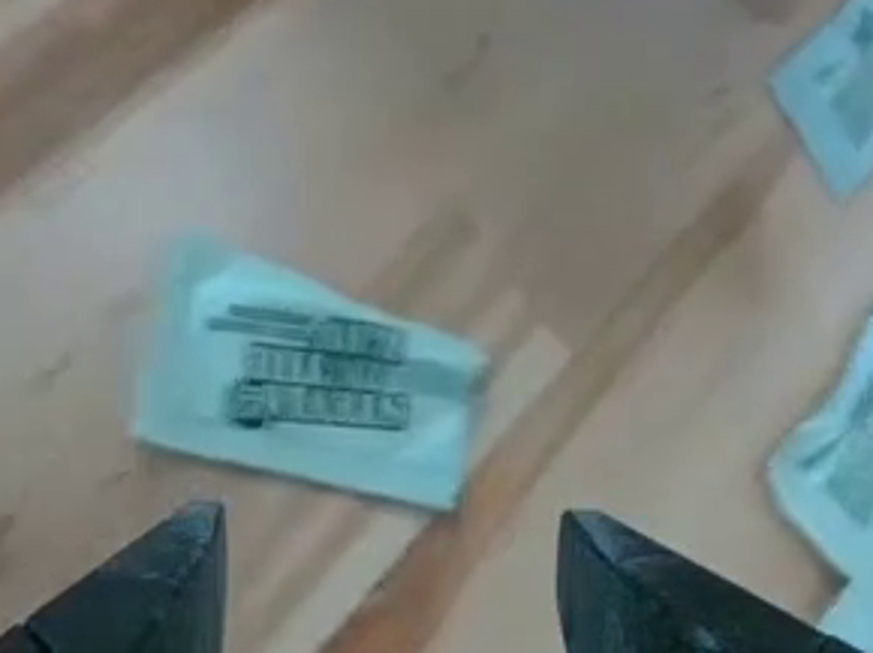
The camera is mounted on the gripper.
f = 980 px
The span of the loose sachet located at (308,380) from edge to edge is 3.3 centimeters.
